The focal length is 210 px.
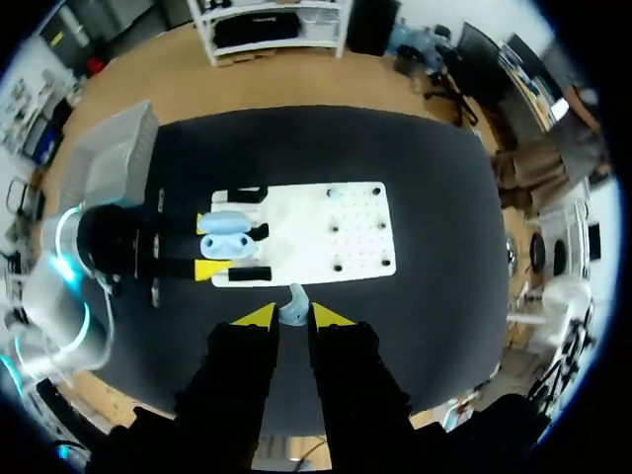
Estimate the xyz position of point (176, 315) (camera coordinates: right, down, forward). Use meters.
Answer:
(-0.224, 0.150, 0.300)

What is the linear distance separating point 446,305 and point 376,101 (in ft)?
4.831

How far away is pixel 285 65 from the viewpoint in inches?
51.93

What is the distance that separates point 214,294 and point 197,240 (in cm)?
9.6

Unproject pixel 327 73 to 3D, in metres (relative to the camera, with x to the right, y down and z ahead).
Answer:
(0.195, -1.242, 1.304)

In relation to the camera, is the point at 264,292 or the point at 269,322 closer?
the point at 269,322

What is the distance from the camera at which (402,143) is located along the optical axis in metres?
0.367

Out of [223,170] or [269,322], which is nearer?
[269,322]

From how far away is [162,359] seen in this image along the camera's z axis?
0.282 meters

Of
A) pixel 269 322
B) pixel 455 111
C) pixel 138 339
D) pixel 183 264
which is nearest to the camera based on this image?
pixel 269 322

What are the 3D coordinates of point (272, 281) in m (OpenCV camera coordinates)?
(-0.047, 0.078, 0.312)

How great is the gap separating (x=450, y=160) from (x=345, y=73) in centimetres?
145.2

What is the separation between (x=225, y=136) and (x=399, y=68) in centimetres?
185.3

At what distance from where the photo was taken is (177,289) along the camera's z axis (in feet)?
1.011

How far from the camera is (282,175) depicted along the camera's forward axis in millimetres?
348

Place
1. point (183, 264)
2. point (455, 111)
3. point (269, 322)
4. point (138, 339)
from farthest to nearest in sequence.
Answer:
1. point (455, 111)
2. point (138, 339)
3. point (183, 264)
4. point (269, 322)

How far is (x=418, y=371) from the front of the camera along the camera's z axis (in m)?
0.287

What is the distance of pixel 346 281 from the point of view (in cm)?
31.8

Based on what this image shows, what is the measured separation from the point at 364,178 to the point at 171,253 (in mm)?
369

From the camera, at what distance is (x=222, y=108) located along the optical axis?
1229 millimetres

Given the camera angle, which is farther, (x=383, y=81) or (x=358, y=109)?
(x=383, y=81)

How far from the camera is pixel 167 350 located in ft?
0.941

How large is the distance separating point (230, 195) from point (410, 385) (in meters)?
0.481
